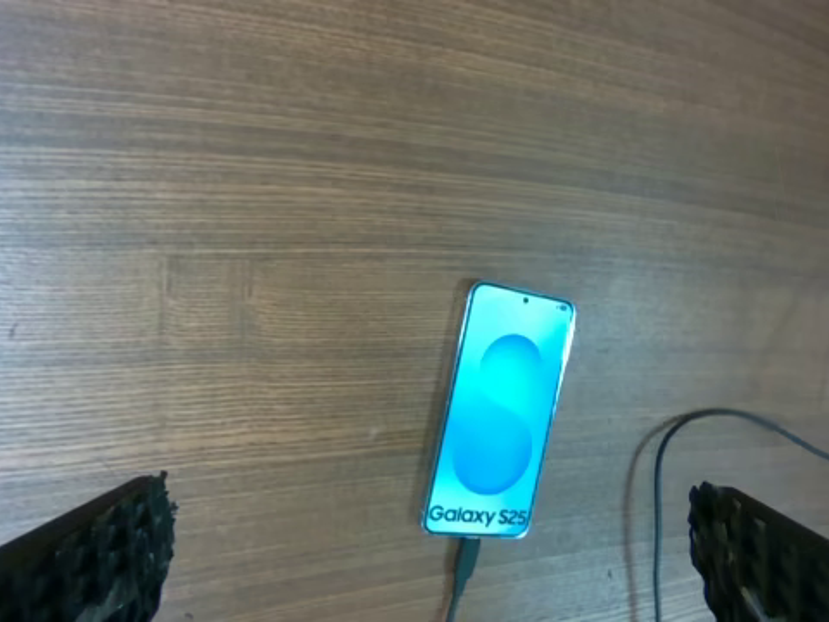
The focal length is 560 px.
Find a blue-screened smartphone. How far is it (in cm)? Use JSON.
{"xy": [517, 329], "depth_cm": 32.4}
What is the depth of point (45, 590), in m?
0.067
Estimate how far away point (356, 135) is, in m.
0.288
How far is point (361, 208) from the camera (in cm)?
29.3
